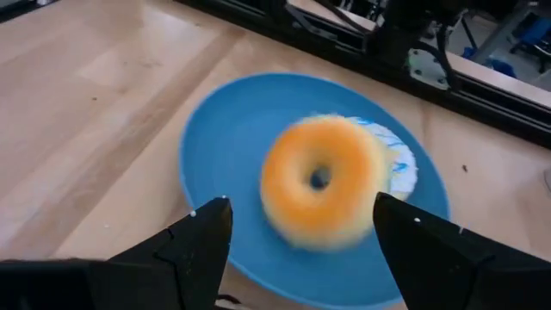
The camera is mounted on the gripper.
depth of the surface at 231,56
287 millimeters
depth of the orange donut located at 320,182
170 millimeters
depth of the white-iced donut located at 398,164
191 millimeters
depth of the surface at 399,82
326 millimeters
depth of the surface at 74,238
146 millimeters
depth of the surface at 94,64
231 millimeters
